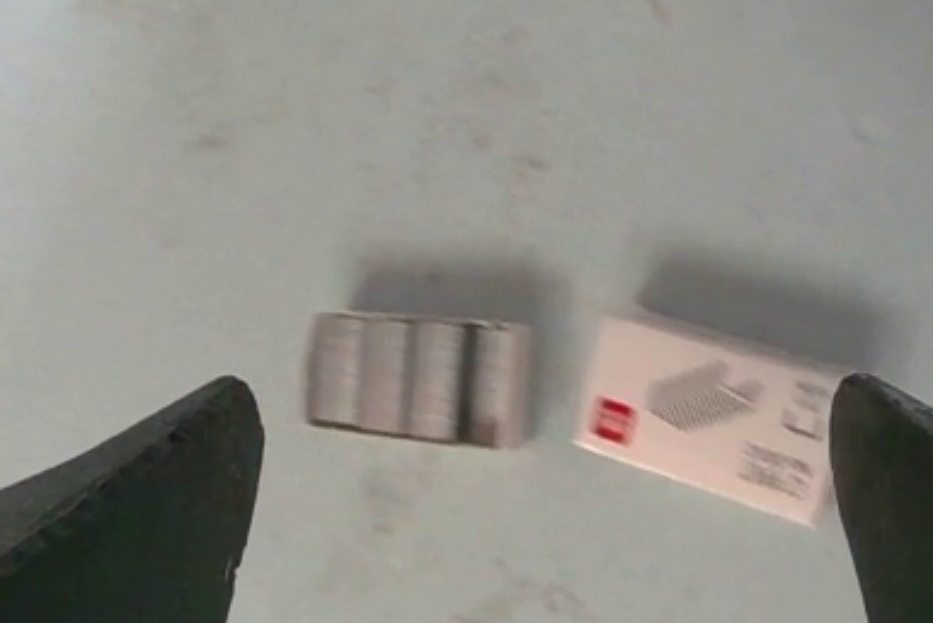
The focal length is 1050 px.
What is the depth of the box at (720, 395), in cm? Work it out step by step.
Physical size ~ 3.0 cm
Endpoints: (695, 485), (735, 343)
Size in the image = sqrt((735 - 695)**2 + (485 - 343)**2) = 148 px
Depth = focal length * physical size / size in the image = 1050 * 3.0 / 148 = 21.3 cm
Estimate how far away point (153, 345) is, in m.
0.29
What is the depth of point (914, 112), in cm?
21.8
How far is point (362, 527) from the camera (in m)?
0.26
